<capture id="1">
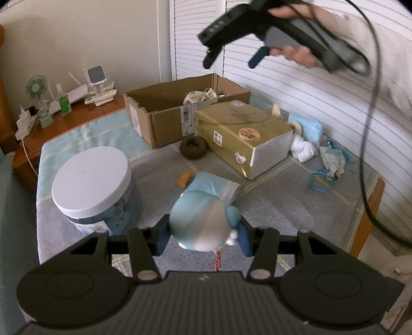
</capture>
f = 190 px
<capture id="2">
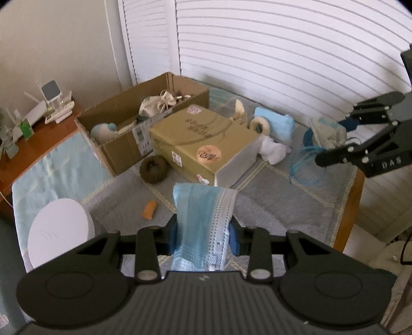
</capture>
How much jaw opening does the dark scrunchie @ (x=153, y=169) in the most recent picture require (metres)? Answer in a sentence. The real width of the dark scrunchie @ (x=153, y=169) in the most recent picture is roughly 0.046 m.
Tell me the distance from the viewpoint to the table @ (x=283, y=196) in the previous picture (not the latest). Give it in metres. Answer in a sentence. The camera is separated from the table @ (x=283, y=196) in the previous picture (not the latest) by 0.246 m.
